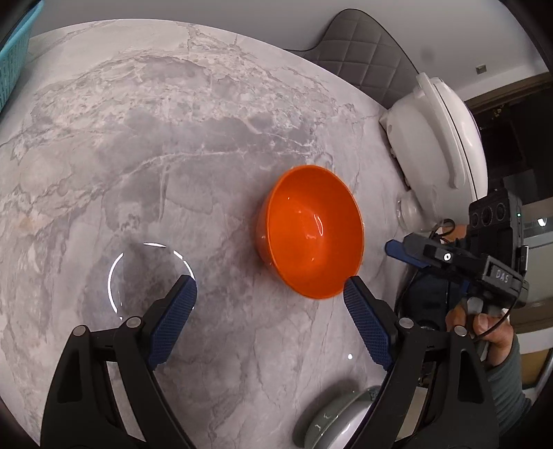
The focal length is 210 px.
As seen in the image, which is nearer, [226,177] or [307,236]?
[226,177]

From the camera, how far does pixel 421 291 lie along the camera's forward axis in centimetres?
28.4

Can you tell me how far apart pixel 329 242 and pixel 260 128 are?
14.4 centimetres

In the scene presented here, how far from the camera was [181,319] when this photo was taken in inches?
3.72

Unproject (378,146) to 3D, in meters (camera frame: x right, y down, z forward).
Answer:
(0.215, -0.149, 0.367)

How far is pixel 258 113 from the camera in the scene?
0.221 m

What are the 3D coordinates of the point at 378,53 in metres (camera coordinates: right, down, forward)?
(0.368, -0.574, 0.484)

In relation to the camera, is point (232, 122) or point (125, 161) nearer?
point (125, 161)

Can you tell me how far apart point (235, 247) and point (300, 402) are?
205 millimetres

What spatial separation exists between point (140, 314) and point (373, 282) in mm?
292

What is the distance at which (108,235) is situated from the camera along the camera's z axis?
0.416ft

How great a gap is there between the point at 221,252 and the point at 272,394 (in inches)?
6.41

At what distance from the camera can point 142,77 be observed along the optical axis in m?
0.153

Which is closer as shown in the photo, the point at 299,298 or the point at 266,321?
the point at 266,321

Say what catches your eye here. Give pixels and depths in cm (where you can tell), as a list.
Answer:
- orange bowl [310,231]: 21.6 cm
- patterned plate [332,421]
- white rice cooker [439,138]: 26.4 cm
- marble table [138,138]: 14.8 cm

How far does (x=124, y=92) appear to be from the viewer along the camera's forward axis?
142mm

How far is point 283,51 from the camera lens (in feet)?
0.910

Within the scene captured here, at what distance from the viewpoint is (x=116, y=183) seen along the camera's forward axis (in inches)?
5.32
